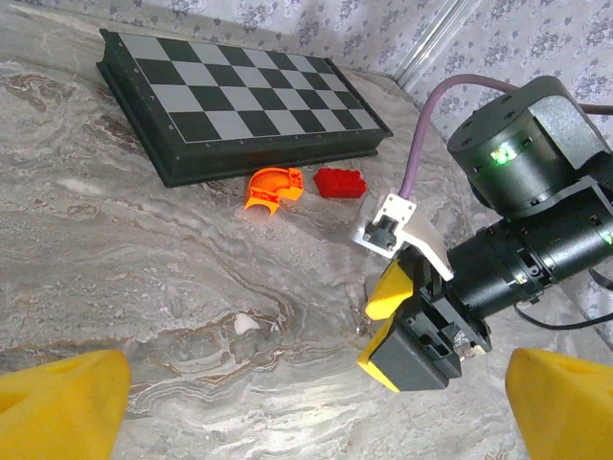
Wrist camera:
wrist camera: gripper needs up or down to point at the chessboard seen at x=215, y=110? Answer: up
quick check: the chessboard seen at x=215, y=110 left or right of the tool tip Answer: left
How much further along its pointing direction must the tool tip go to reach the level of the chessboard seen at x=215, y=110? Roughly is fine. Write numbers in words. Answer: thirty-four centimetres
For the next grasp on the red block seen at x=335, y=182, shift left or shift right? Answer: right
How much farther forward along the gripper's pointing direction is the red block seen at x=335, y=182 than the fingertips? Roughly is fine. Write numbers in words. Answer: thirty-eight centimetres
